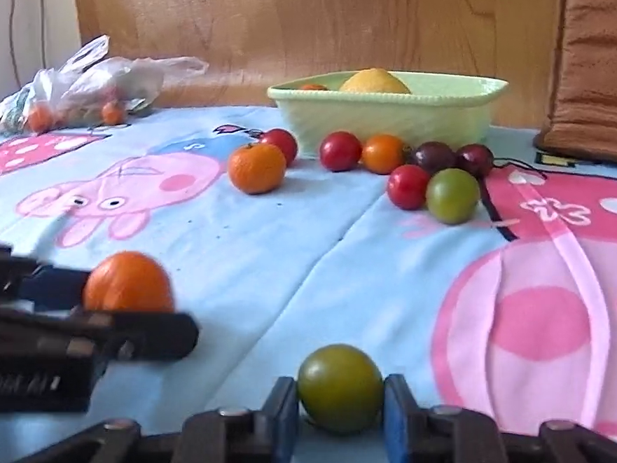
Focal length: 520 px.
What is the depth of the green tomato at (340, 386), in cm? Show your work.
Actual size ≈ 2.5 cm
Edge pixels: (340, 344), (340, 435)
Size in the image = 435 - 344 = 91 px
Depth = focal length × actual size / size in the image = 520 × 2.5 / 91 = 14.3 cm
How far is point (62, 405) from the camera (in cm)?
11.9
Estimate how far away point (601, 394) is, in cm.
15.3
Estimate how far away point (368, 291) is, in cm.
21.9
